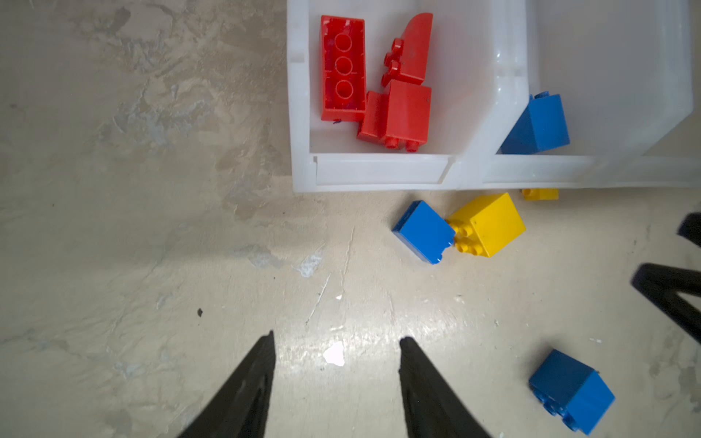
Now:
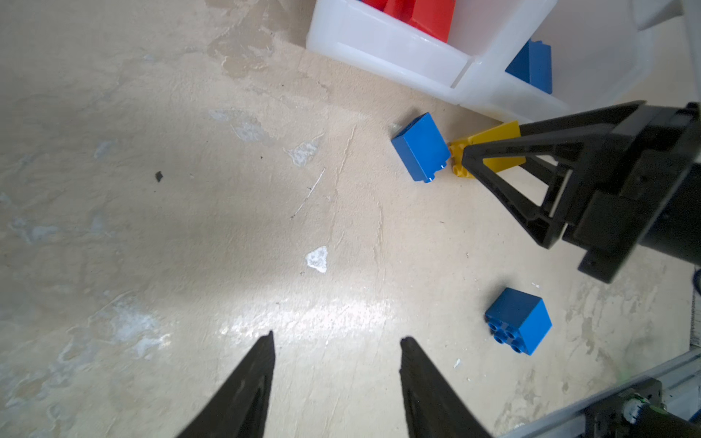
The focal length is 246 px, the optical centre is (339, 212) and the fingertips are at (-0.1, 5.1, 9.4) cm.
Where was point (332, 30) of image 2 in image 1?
[309, 181]
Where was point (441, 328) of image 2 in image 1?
[475, 402]
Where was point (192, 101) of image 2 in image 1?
[216, 248]
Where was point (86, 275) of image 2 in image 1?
[162, 395]
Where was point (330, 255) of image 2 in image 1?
[345, 348]
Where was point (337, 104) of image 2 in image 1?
[334, 213]
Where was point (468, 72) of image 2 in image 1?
[451, 170]
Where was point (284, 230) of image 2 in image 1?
[301, 334]
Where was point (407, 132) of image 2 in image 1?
[406, 222]
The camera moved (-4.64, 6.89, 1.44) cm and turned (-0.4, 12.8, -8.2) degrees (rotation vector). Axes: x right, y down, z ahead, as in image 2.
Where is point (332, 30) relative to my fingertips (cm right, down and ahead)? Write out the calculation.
Match in image 1: (309, 181)
Lens distortion: small
With the camera's turn undone = (309, 181) rotated by (0.4, -12.8, 8.2) degrees = (256, 169)
Parallax in y = 169 − 30 = 139 px
Pixels from centre = 169 − 212 = -43 px
Depth = (focal length × move down − pixels from centre × move ahead) ÷ parallax = (246 × 6.89 − (-43) × 1.44) ÷ 139 = (1694.94 − (-61.92)) ÷ 139 = 1756.86 ÷ 139 = 12.6 cm
Right of the camera ≈ -0.3 cm
Down from the camera ≈ -8.7 cm
From the fingertips = (right, down, depth) − fingertips = (-0.3, -8.7, 12.6) − (-0.1, 5.1, 9.4) = (-0.2, -13.8, 3.2) cm
If I closed now, would that point be between the fingertips? no
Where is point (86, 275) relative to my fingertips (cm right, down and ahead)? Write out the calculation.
Match in image 1: (162, 395)
Lens distortion: small, but non-square pixels can throw off triangulation
Estimated depth ≈ 12.8 cm
Right of the camera ≈ -13.2 cm
Down from the camera ≈ 3.1 cm
From the fingertips = (right, down, depth) − fingertips = (-13.2, 3.1, 12.8) − (-0.1, 5.1, 9.4) = (-13.1, -2.0, 3.4) cm
If I closed now, would that point be between the fingertips? no
